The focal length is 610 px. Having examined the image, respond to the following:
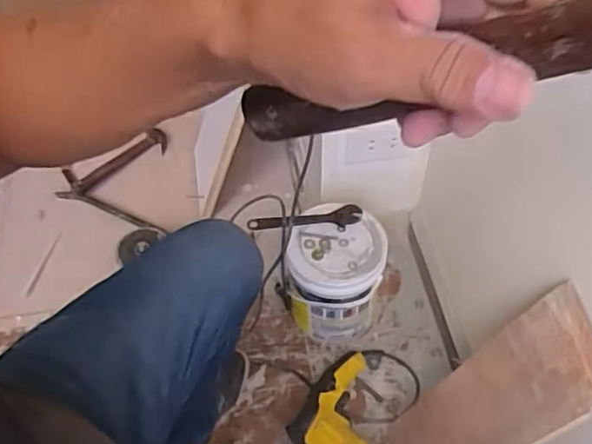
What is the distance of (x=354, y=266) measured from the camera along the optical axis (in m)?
0.989

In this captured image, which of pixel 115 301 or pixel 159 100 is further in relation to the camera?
pixel 115 301

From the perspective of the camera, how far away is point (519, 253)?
1097 millimetres

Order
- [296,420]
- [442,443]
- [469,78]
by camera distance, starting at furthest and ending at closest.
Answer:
1. [296,420]
2. [442,443]
3. [469,78]

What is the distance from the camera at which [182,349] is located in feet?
2.089

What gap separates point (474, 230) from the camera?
3.802 feet

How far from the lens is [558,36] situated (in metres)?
0.198

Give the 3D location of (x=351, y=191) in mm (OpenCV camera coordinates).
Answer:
(109, -60, 1193)

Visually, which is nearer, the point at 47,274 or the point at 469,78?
the point at 469,78

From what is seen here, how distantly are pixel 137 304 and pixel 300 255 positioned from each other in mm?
406

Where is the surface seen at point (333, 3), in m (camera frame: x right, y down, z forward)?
(0.013, -0.078, 0.217)

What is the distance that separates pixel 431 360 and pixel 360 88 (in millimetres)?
947

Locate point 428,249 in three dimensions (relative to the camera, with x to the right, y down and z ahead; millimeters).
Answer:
(260, 55, 1194)

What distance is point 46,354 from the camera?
1.958 feet

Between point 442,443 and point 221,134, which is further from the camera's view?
point 221,134

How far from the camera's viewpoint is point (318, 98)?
23.9cm

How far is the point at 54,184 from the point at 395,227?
2.368 feet

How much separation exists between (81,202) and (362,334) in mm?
657

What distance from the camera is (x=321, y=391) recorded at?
101.4cm

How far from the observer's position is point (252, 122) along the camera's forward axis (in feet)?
1.189

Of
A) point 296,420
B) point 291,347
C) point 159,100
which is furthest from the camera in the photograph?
point 291,347

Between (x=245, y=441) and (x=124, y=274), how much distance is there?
47.0cm

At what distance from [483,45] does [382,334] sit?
95.8 centimetres
